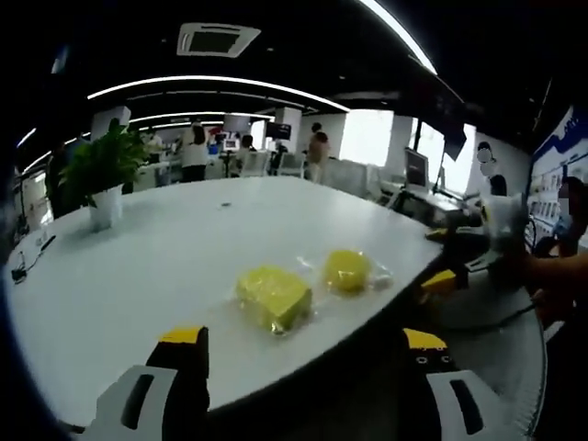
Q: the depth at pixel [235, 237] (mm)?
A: Looks like 446 millimeters.
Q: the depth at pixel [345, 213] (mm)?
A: Looks like 717 millimeters.
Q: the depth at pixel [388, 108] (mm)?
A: Looks like 3733 millimeters.
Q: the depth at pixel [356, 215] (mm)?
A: Looks like 716 millimeters.
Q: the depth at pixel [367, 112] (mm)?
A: Looks like 4238 millimeters.
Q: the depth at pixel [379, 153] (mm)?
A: Looks like 4379 millimeters.
